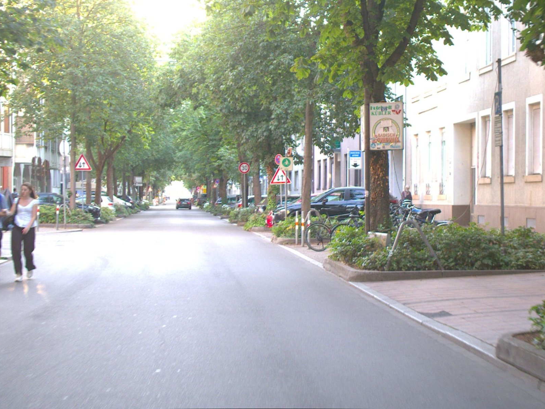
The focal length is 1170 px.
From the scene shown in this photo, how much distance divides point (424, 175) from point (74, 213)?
49.6 feet

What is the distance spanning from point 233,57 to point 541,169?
29.5ft

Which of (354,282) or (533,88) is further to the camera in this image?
(533,88)

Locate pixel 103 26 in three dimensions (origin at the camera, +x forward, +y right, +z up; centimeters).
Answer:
(4880, -708, 739)

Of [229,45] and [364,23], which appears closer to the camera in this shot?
[364,23]

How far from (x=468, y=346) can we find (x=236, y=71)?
2291 centimetres

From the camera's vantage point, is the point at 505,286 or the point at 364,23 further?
the point at 364,23

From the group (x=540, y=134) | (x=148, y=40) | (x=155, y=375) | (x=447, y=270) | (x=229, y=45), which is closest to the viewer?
(x=155, y=375)

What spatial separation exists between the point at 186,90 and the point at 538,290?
30.8 metres

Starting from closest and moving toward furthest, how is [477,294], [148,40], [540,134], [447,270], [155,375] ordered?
1. [155,375]
2. [477,294]
3. [447,270]
4. [540,134]
5. [148,40]

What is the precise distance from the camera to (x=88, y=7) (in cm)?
5039

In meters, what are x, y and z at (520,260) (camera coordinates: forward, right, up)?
(20.11, 4.26, -0.95)

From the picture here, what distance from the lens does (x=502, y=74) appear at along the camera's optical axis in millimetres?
35687

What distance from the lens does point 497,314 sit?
14.4 meters

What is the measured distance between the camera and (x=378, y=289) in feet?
61.4

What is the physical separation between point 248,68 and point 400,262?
513 inches

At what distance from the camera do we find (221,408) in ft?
27.4

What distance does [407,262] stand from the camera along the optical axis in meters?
20.1

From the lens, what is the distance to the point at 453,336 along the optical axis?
496 inches

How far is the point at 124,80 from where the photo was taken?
162 ft

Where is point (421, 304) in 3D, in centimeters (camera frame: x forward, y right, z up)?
(1604, 205, -137)

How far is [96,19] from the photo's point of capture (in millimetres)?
48204

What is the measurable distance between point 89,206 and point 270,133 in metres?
9.97
